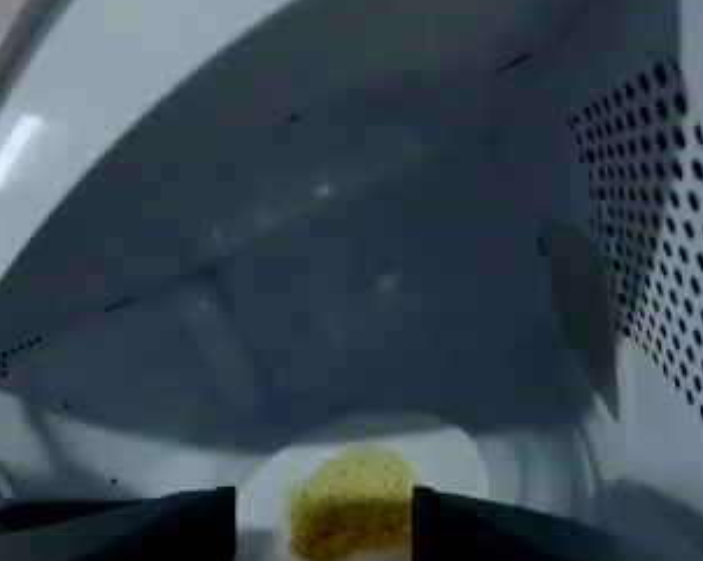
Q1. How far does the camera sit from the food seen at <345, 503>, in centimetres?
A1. about 16.9 centimetres

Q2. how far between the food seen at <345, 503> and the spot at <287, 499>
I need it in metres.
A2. about 0.041 metres

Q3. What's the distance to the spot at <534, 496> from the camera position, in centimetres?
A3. about 13.7 centimetres

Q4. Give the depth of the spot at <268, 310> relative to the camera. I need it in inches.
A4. about 13.6 inches

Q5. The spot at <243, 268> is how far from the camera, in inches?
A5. about 13.3 inches

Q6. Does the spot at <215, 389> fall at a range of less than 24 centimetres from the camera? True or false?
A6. false

